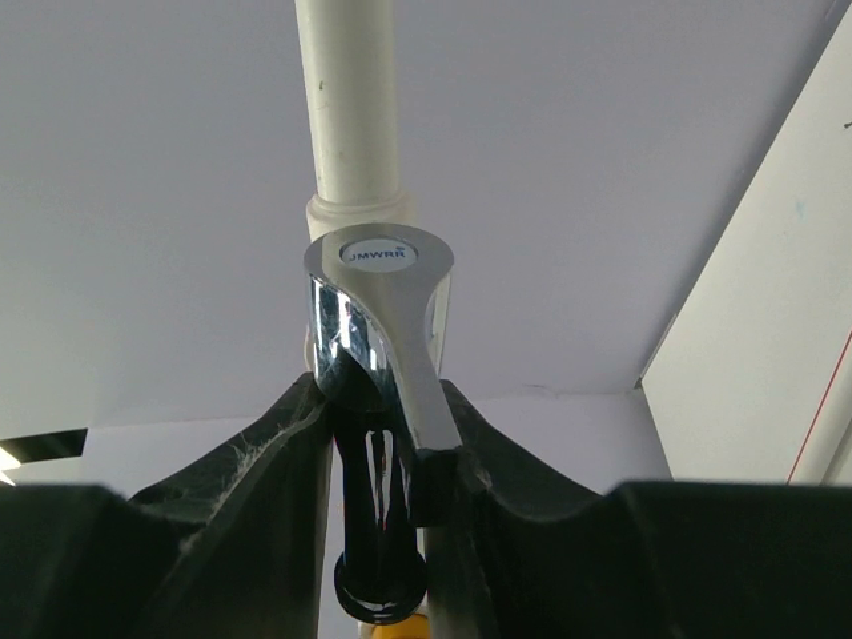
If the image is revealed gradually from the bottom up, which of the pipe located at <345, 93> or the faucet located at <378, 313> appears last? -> the pipe
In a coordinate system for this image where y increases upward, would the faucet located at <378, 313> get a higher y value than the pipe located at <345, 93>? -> no
